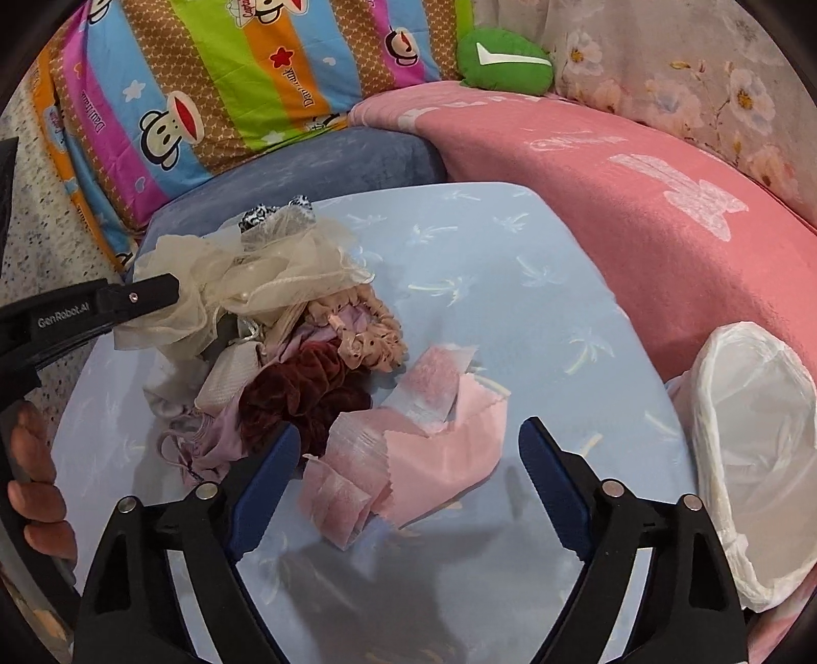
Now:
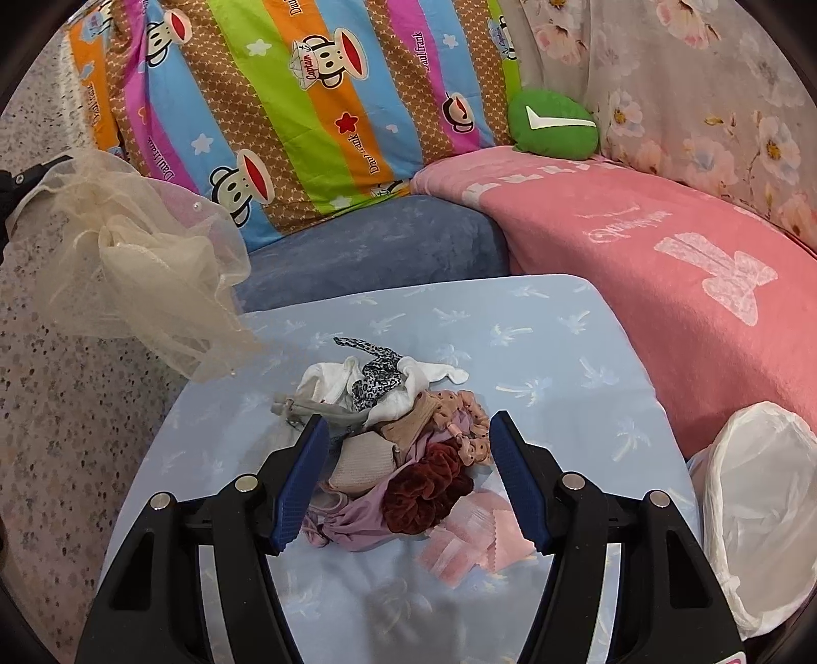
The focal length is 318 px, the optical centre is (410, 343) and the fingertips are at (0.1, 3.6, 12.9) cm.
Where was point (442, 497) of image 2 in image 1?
[320, 414]
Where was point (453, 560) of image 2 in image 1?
[333, 506]
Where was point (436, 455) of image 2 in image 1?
[306, 352]
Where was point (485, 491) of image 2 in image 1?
[382, 408]
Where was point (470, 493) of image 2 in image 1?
[360, 410]
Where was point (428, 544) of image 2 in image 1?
[305, 483]
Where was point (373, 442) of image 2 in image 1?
[243, 348]
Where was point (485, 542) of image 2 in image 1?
[377, 480]
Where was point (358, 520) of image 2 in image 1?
[215, 445]
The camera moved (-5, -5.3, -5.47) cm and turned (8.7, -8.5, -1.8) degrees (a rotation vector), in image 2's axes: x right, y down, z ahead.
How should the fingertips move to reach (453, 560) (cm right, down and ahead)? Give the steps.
Match in image 1: (333, 506)
Lens distortion: too large to triangulate
Depth: about 18.1 cm
Right of the camera: about 3.0 cm
Down from the camera: about 15.0 cm
From the fingertips = (right, down, depth) - fingertips = (3.0, 15.0, 18.1) - (0.1, 3.6, 12.9) = (2.9, 11.4, 5.2) cm
Between the fingers? no
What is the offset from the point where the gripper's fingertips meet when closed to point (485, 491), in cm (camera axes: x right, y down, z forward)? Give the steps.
Match in image 1: (382, 408)
Lens distortion: too large to triangulate
Depth: about 23.1 cm
Right of the camera: about 6.0 cm
Down from the camera: about 11.9 cm
From the fingertips = (right, down, depth) - fingertips = (6.0, 11.9, 23.1) - (0.1, 3.6, 12.9) = (5.9, 8.3, 10.2) cm
Between the fingers? no
